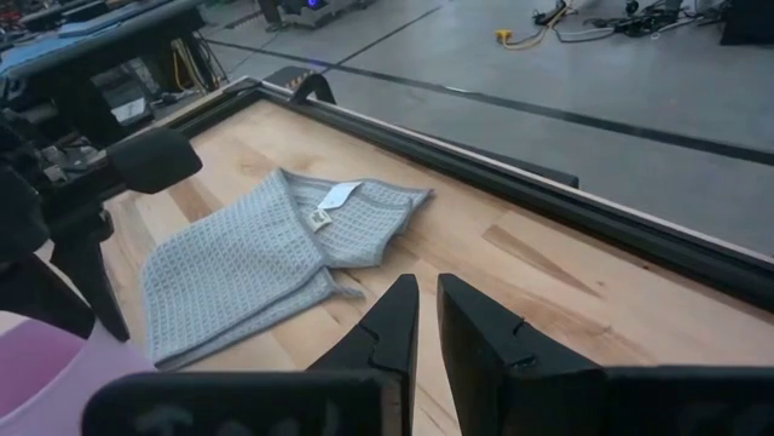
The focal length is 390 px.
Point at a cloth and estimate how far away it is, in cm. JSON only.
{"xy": [235, 274], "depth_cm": 37.0}
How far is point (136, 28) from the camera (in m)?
0.891
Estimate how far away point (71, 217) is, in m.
0.206
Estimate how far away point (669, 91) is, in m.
1.868
